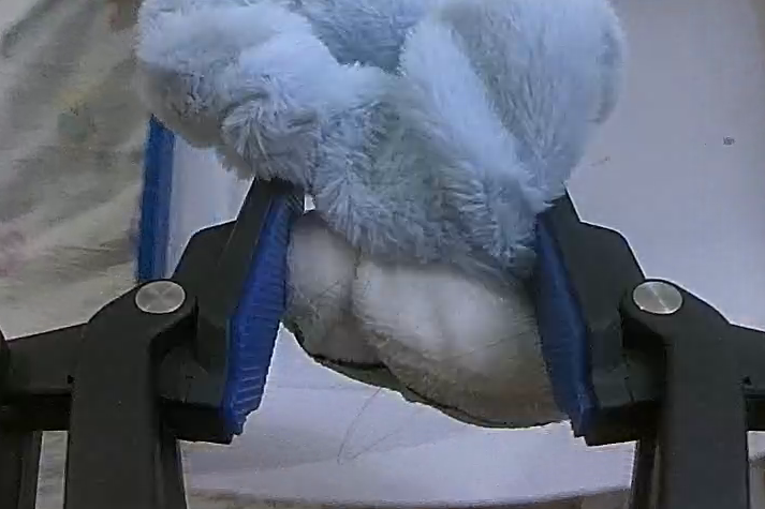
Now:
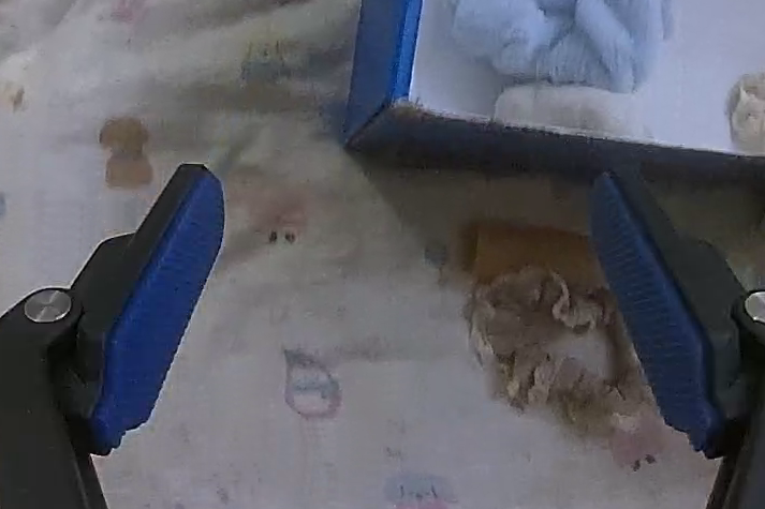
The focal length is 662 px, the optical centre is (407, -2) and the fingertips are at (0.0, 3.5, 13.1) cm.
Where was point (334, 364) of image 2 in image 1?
out of view
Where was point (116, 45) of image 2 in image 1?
[0, 301]
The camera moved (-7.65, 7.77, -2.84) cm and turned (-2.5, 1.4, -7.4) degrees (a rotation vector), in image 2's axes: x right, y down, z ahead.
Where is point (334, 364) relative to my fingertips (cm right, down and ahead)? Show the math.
Match in image 1: out of view, so can't triangulate
Depth by eye ≈ 21.5 cm
Right of the camera ≈ -2.7 cm
Down from the camera ≈ 13.4 cm
From the fingertips = (right, down, depth) - fingertips = (-2.7, 13.4, 21.5) - (0.0, 3.5, 13.1) = (-2.7, 9.9, 8.4) cm
Is that point where the fingertips would close? no
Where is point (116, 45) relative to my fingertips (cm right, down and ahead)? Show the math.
Match in image 1: (0, 301)
Lens distortion: too large to triangulate
Depth by eye ≈ 25.6 cm
Right of the camera ≈ -12.1 cm
Down from the camera ≈ 2.0 cm
From the fingertips = (right, down, depth) - fingertips = (-12.1, 2.0, 25.6) - (0.0, 3.5, 13.1) = (-12.1, -1.5, 12.5) cm
Is that point where the fingertips would close? no
